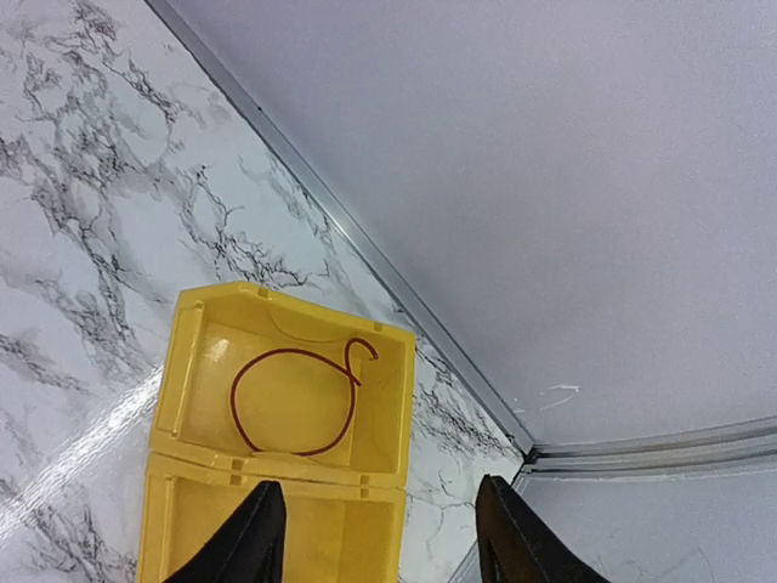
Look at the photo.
### State whether the yellow plastic three-compartment bin seen at x=344, y=492 appears left or right of the gripper.
left

### Should you shift left or right to be lined up with the yellow tray seen at x=293, y=401?
left

### 80 millimetres forward along the gripper axis — would that still leave it short of the yellow tray seen at x=293, y=401? Yes or no?
yes

### How far ahead of the fingertips is the yellow plastic three-compartment bin seen at x=344, y=492, measured along the gripper's pointing direction (millimeters)?
108 millimetres

